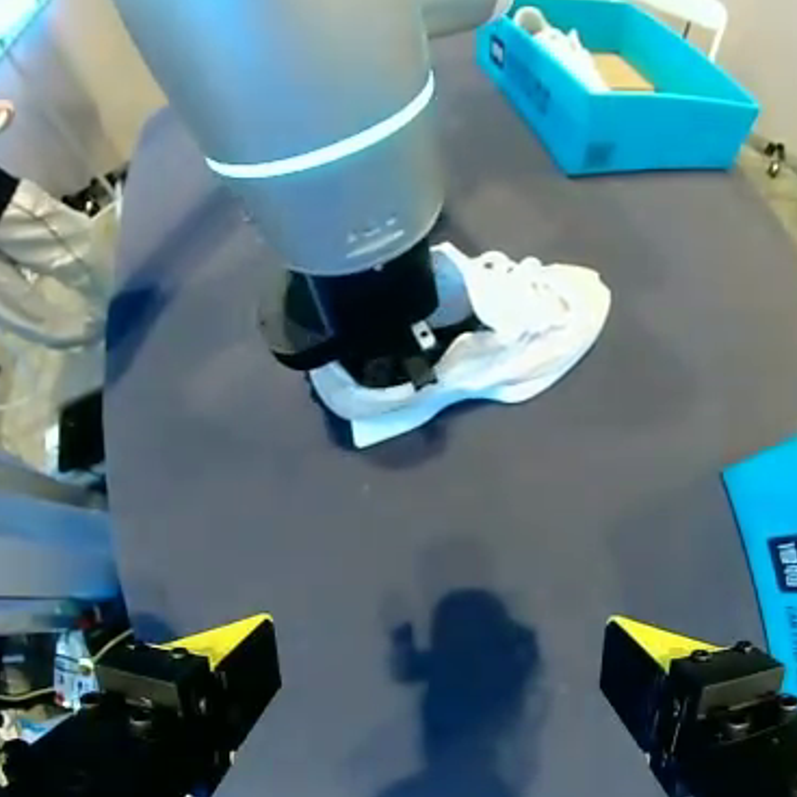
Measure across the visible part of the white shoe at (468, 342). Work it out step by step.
Real size ≈ 23.7 cm
Endpoints: (364, 447), (545, 266)
Apparent size = √((545 − 364)² + (447 − 266)²) = 256 px
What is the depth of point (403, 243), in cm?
19.1
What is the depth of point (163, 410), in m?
0.44
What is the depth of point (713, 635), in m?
0.37
